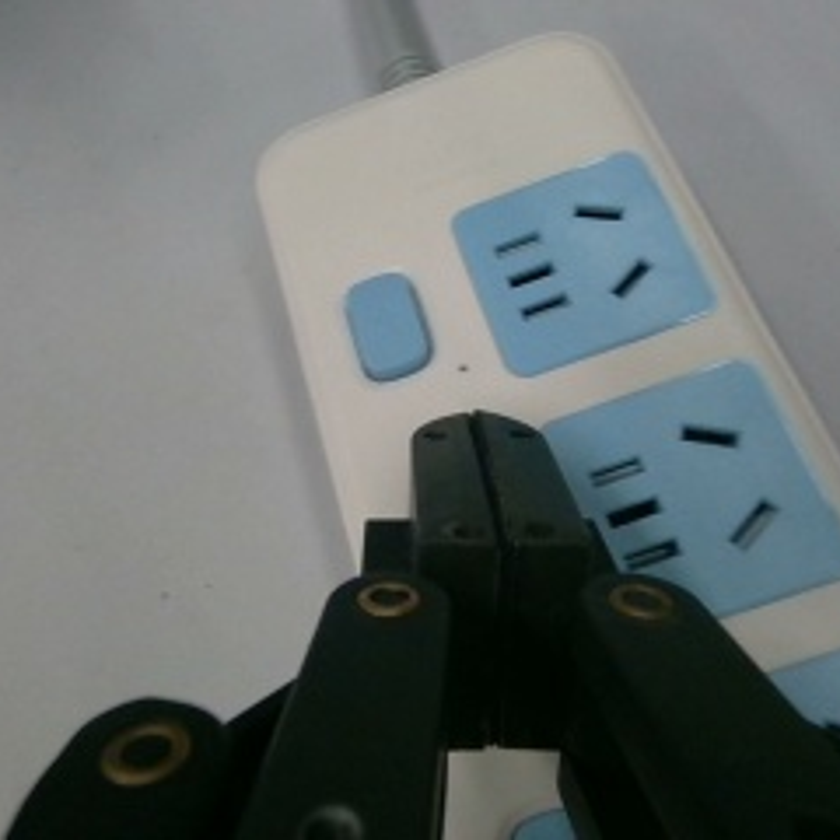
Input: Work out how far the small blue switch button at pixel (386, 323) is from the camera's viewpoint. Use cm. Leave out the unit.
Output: 12.4
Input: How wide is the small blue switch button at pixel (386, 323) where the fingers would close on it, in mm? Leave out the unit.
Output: 11
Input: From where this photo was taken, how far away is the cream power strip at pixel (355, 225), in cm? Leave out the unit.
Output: 13.4
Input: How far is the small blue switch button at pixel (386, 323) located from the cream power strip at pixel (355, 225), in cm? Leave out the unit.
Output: 2.2
